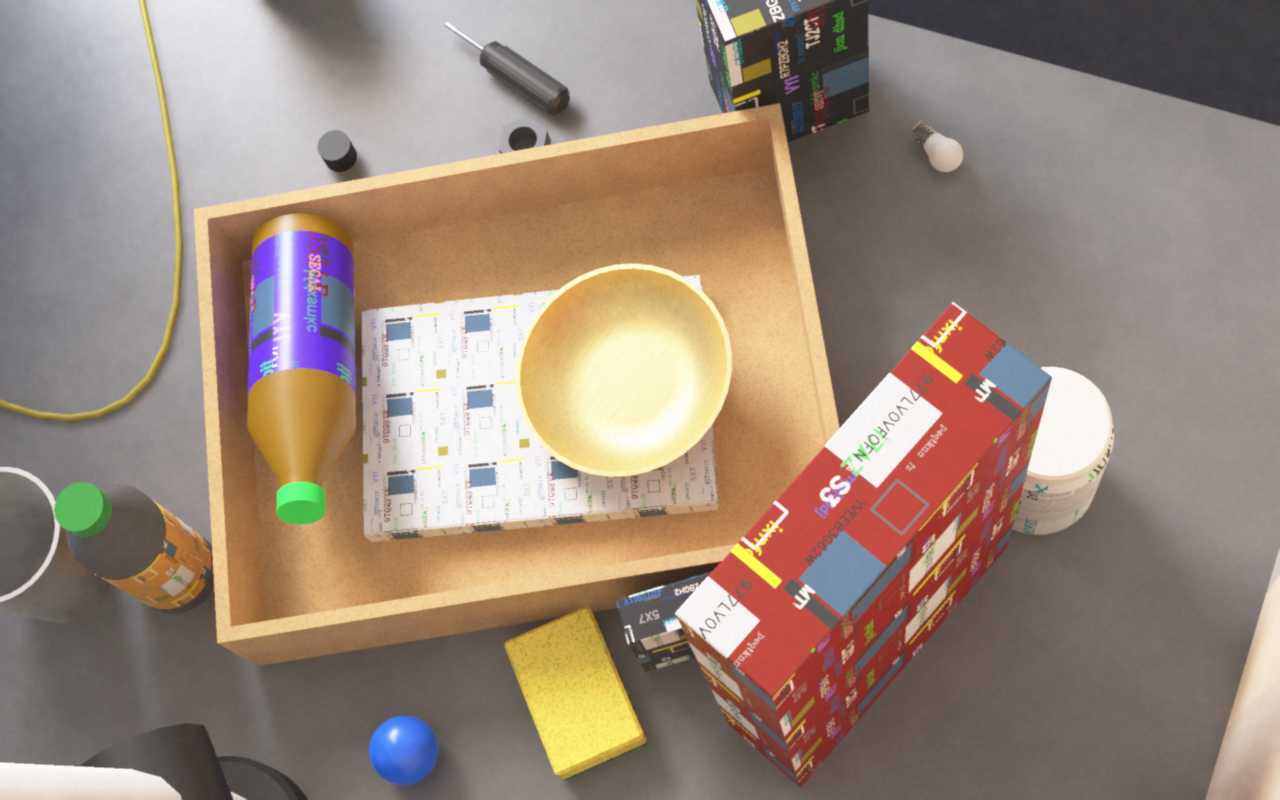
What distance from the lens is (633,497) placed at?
1172 mm

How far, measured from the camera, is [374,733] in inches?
44.63

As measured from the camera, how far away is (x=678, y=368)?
3.888 feet

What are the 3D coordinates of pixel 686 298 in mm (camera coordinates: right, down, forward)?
(30, -66, 1182)

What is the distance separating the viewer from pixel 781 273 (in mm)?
1231

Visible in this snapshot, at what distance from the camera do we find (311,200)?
1213 millimetres

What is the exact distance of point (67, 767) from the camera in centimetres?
94.7

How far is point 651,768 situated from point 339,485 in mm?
285

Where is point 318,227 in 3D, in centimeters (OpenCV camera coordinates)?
(-21.6, -11.6, 121.5)

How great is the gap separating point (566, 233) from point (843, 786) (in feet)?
1.383

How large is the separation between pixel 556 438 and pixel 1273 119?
95.4 cm

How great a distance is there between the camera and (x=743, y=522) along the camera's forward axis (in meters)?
1.177

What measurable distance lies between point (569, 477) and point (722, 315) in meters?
0.155

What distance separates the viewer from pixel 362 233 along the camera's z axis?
1.269 meters

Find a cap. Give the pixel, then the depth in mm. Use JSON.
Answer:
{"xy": [337, 151], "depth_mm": 1286}

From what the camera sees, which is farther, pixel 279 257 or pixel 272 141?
pixel 272 141

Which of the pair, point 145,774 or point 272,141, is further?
point 272,141

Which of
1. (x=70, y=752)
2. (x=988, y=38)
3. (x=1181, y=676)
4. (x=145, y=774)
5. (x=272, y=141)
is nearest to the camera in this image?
(x=145, y=774)

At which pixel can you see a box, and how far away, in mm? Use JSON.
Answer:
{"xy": [870, 545], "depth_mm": 836}
